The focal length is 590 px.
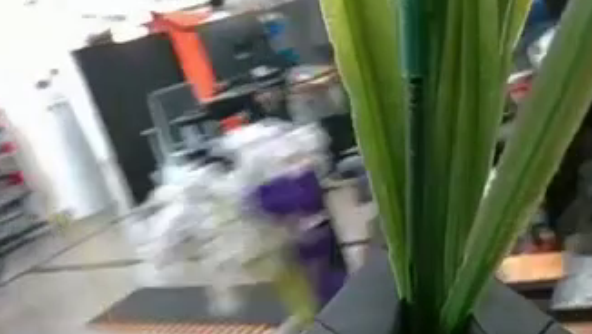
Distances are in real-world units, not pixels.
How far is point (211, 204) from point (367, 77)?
0.359 m

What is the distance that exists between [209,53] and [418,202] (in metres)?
4.303

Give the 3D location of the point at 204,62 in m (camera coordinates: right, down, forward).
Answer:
(-0.643, -0.751, 4.328)

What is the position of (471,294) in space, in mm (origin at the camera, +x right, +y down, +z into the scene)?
(25, 18, 81)

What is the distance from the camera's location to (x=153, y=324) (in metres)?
3.367

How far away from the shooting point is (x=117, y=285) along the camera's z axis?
163.82 inches

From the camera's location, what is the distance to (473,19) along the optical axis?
0.081m

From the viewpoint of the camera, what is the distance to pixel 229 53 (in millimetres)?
4276

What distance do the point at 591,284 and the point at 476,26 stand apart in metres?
0.675

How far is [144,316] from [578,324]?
10.399 ft

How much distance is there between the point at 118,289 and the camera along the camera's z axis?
406.8cm

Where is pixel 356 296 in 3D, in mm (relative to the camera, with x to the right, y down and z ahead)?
(9, 18, 82)

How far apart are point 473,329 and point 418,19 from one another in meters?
0.044

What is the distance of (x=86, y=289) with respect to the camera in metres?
4.283

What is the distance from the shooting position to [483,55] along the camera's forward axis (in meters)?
0.082

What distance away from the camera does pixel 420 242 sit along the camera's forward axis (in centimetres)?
8.7

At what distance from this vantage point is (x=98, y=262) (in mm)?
4805
